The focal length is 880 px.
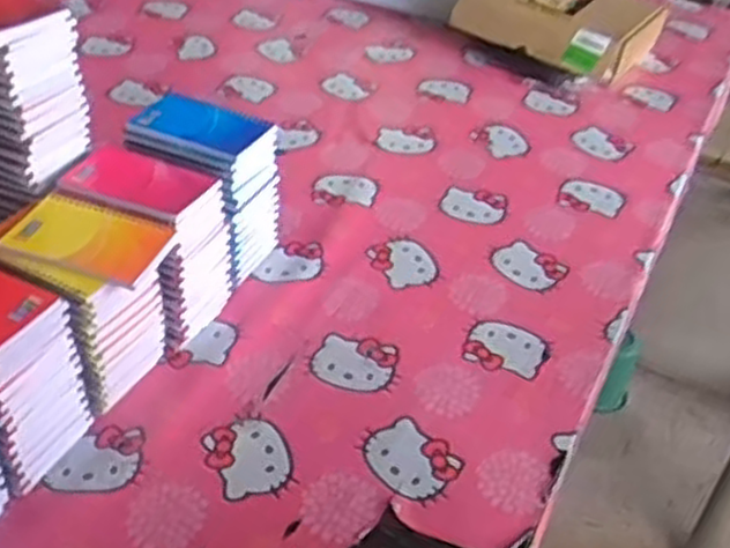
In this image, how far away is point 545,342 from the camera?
93.4 centimetres

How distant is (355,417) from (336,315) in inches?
5.58

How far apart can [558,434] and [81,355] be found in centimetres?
43.5

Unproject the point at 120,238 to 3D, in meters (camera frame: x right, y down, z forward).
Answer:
(-0.214, -0.031, 0.767)

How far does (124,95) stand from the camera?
4.188 ft

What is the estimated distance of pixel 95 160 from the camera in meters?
0.87

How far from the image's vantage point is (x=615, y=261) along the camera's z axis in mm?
1067

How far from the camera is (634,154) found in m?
1.30

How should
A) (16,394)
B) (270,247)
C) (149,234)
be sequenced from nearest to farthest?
(16,394), (149,234), (270,247)

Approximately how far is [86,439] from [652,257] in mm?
687

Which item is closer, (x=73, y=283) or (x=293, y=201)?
(x=73, y=283)

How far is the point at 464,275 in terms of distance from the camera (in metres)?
1.01

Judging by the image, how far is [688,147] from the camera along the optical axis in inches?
54.00

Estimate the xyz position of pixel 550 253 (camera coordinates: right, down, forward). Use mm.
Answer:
(222, -24, 1070)

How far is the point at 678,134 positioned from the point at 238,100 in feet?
2.23

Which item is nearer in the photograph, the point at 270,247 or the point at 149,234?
the point at 149,234

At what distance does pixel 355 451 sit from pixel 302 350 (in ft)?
0.44

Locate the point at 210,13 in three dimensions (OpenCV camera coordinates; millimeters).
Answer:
(-270, -455, 1535)

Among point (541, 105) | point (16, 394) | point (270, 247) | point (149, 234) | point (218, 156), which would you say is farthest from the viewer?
point (541, 105)

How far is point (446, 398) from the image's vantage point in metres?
0.85

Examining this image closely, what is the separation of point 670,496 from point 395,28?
1.23 m

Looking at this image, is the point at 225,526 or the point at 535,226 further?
the point at 535,226

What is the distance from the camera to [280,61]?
4.693ft
